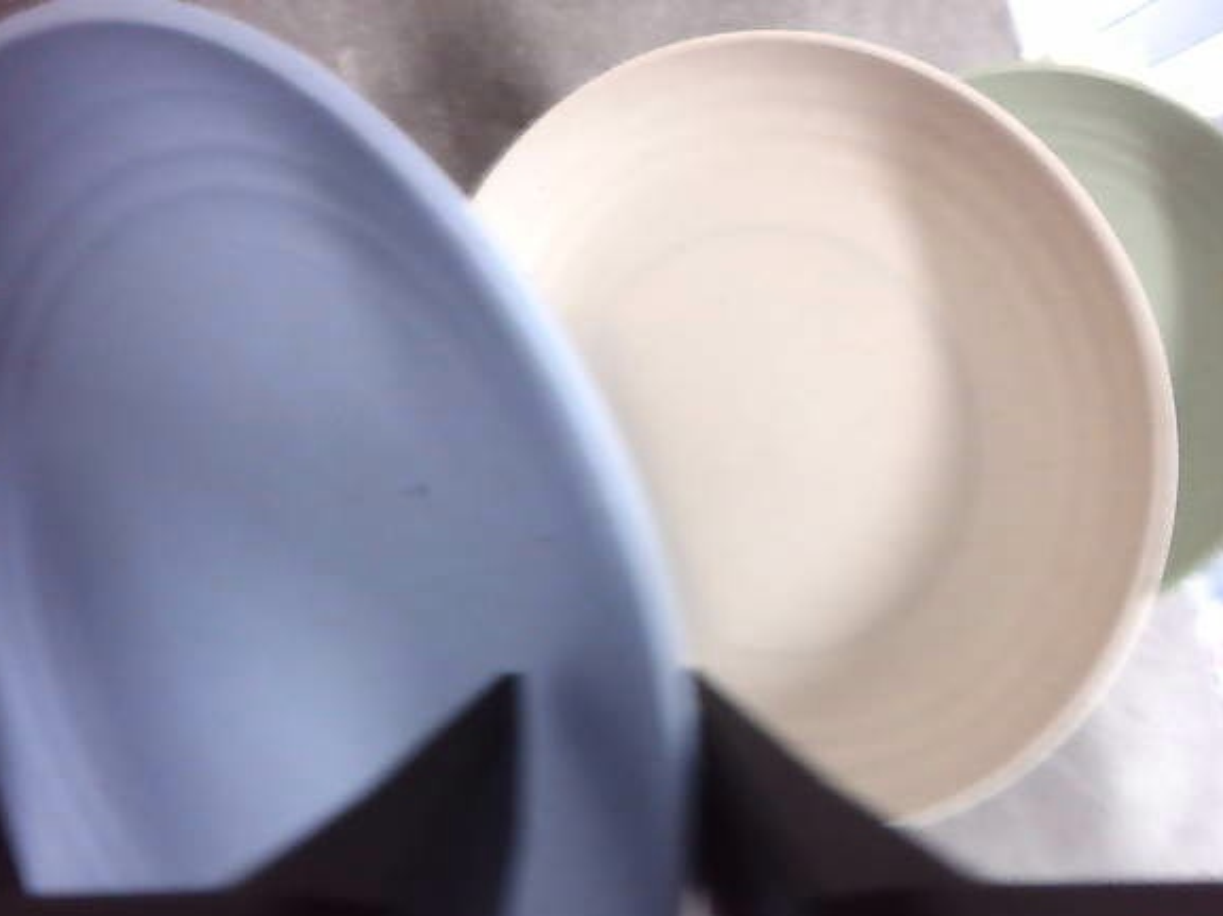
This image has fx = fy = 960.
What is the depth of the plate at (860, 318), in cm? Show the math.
True size ≈ 12.8 cm
Edges: (652, 500), (1133, 275)
Apparent size = sqrt((1133 - 652)^2 + (500 - 275)^2) = 531 px
Distance = focal length * true size / apparent size = 960 * 12.8 / 531 = 23.1 cm
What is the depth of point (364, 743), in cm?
16.8
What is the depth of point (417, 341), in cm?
13.6
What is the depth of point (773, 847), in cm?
8.5
